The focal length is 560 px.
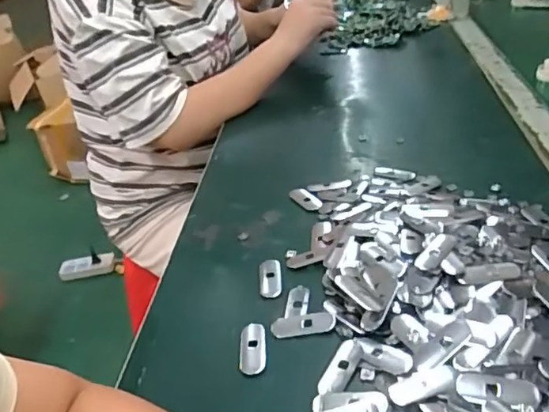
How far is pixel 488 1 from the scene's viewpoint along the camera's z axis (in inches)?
46.97

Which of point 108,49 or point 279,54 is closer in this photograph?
point 108,49

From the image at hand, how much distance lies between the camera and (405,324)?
0.421 m

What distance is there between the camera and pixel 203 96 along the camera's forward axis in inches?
33.32

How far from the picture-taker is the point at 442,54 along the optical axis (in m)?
0.933

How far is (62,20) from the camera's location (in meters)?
0.793

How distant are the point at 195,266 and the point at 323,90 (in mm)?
439

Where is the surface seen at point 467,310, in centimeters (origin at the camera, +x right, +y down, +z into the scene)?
(14.4, 7.8, 40.8)

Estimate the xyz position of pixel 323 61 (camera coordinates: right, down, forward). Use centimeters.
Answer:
(9.0, -26.4, 100.5)

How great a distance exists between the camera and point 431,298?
43.0 cm

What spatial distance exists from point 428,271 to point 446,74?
50.4cm

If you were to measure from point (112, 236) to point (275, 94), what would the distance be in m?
0.388

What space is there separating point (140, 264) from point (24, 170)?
1618 millimetres

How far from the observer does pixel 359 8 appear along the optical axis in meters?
1.236

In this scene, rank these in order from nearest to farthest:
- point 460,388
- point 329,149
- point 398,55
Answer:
point 460,388 → point 329,149 → point 398,55

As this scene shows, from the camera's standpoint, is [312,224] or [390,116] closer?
[312,224]

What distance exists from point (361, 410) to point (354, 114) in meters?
0.483

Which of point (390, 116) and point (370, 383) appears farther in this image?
point (390, 116)

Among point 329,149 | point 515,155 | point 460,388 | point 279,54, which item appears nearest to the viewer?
point 460,388

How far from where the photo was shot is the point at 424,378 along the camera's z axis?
37.7 centimetres

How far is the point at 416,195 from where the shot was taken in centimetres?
57.4

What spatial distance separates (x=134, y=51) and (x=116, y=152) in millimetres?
230

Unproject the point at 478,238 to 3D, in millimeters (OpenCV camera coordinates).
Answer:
(177, 28, 473)
